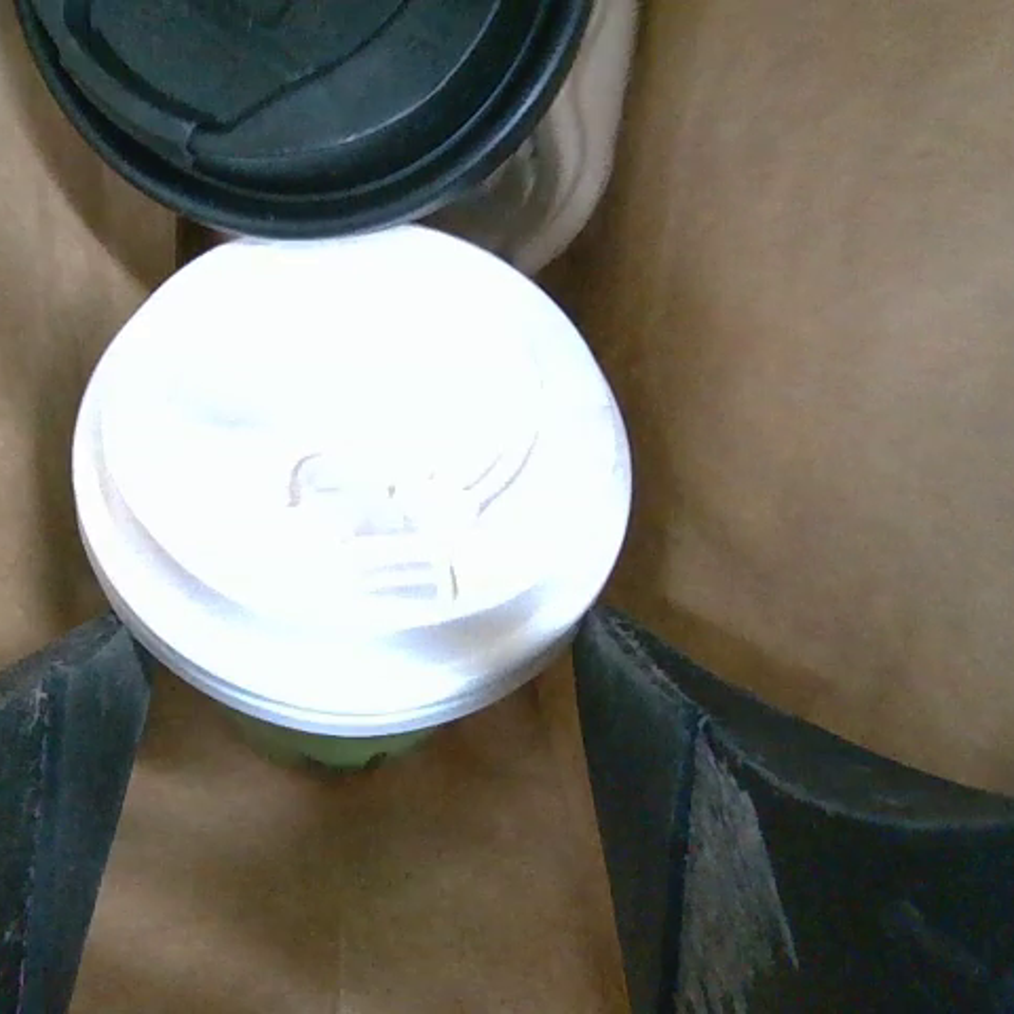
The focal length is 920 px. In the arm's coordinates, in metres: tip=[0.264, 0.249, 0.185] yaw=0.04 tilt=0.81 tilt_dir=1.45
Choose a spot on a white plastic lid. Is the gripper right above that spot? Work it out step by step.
White plastic lid: at (349, 438)
Where the gripper would land: (356, 624)
Gap right in the image ~ -0.002 m
Gap up in the image ~ 0.030 m
Image right, in the arm's axes = (cos(yaw), sin(yaw)) = (cos(0.04), sin(0.04)) = (0.999, 0.040)
Image up, in the arm's axes = (-sin(yaw), cos(yaw)) = (-0.040, 0.999)
Move = gap right * image right + gap up * image up = -0.002 * (0.999, 0.040) + 0.030 * (-0.040, 0.999) = (-0.003, 0.030) m
Target = tip + move = (0.264, 0.249) + (-0.003, 0.030) = (0.261, 0.279) m
Length of the move = sqrt((-0.003)**2 + 0.030**2) = 0.030 m
Lined up (within 0.02 m)? 0.030 >= 0.02, so no
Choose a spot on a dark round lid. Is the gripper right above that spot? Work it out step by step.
Dark round lid: at (301, 117)
Where the gripper would land: (356, 624)
Gap right in the image ~ -0.008 m
Gap up in the image ~ 0.075 m
Image right, in the arm's axes = (cos(yaw), sin(yaw)) = (cos(0.04), sin(0.04)) = (0.999, 0.040)
Image up, in the arm's axes = (-sin(yaw), cos(yaw)) = (-0.040, 0.999)
Move = gap right * image right + gap up * image up = -0.008 * (0.999, 0.040) + 0.075 * (-0.040, 0.999) = (-0.011, 0.075) m
Target = tip + move = (0.264, 0.249) + (-0.011, 0.075) = (0.253, 0.324) m
Length of the move = sqrt((-0.011)**2 + 0.075**2) = 0.076 m
Lined up (within 0.02 m)? 0.076 >= 0.02, so no
